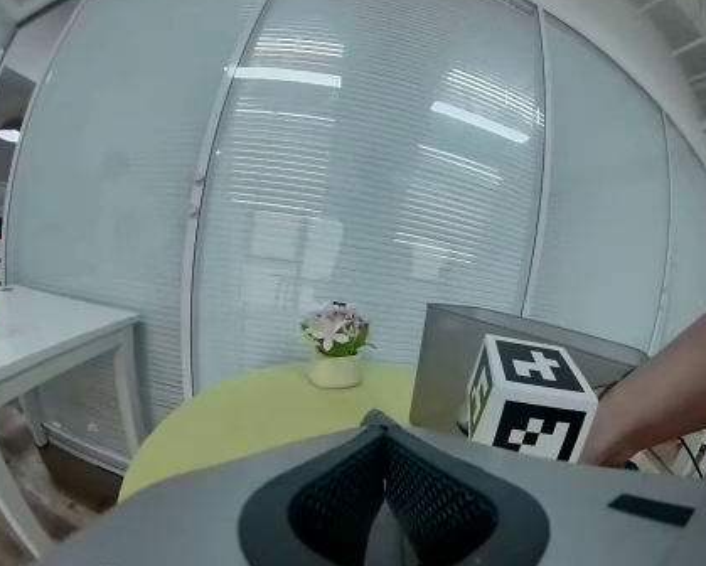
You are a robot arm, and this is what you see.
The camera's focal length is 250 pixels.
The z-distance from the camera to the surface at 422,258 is 76.0 cm.
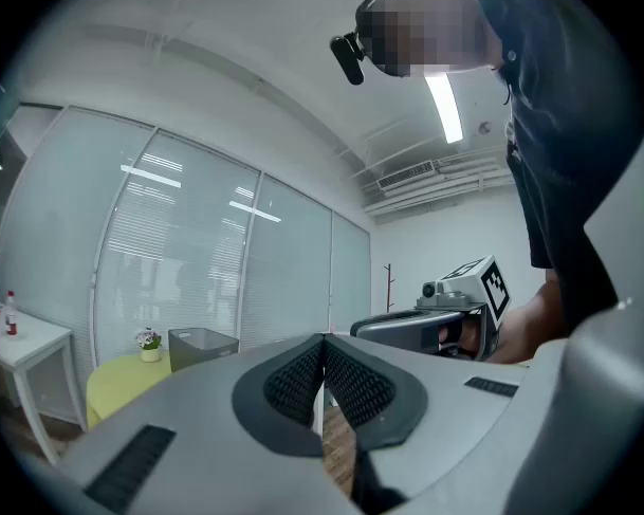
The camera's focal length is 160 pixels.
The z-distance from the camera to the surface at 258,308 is 130.0 cm.
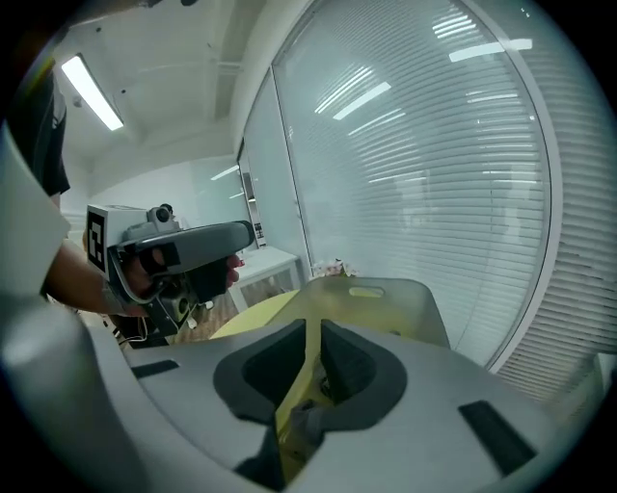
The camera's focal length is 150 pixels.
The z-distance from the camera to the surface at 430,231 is 36.3 cm.
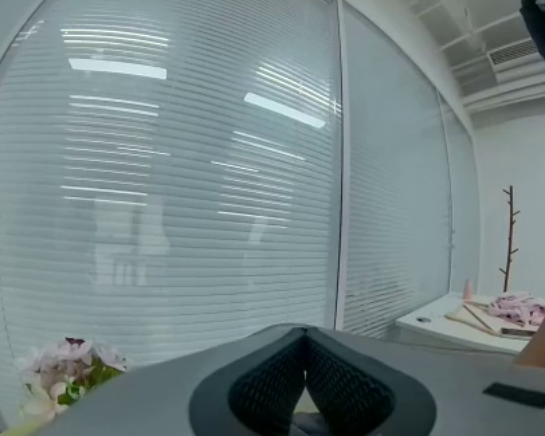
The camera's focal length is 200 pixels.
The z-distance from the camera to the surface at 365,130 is 70.5 cm.
